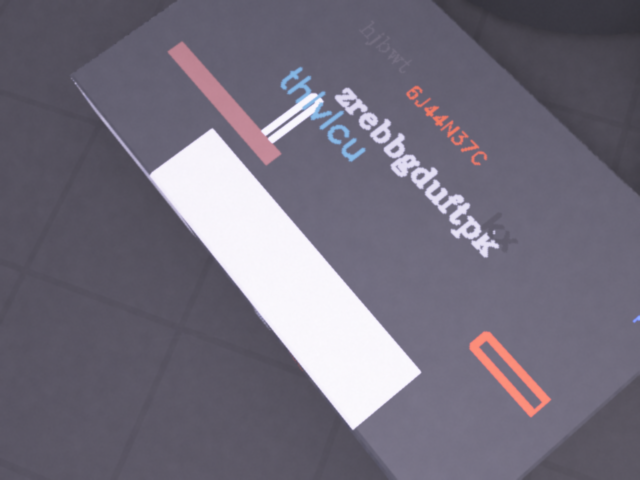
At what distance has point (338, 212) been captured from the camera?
19.5 cm

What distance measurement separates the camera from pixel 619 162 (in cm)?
21.9

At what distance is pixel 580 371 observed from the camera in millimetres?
178

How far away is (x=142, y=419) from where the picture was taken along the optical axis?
0.204 metres

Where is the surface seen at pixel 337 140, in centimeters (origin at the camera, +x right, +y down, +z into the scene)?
(0.5, -2.6, 20.2)

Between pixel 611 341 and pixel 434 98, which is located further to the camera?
pixel 434 98

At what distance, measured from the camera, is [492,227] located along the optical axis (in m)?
0.191

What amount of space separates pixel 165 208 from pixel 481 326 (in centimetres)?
9.7

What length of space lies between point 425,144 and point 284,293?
0.053 m

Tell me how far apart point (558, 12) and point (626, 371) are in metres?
0.105

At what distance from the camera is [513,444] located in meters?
0.174

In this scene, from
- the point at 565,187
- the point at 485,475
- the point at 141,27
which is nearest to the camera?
the point at 485,475

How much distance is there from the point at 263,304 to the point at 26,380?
7.3 centimetres

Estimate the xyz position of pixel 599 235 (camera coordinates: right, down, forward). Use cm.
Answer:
(6.8, -0.1, 18.9)

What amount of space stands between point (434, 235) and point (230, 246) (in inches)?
2.01

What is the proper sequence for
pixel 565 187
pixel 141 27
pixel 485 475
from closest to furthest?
pixel 485 475
pixel 565 187
pixel 141 27

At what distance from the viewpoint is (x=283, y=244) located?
0.193m

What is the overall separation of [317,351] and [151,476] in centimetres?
5.7

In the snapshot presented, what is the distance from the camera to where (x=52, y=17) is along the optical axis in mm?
248

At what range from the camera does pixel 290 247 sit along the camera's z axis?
19.3cm

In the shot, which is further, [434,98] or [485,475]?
[434,98]

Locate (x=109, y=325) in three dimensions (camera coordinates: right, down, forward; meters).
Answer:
(-0.058, 0.024, 0.213)
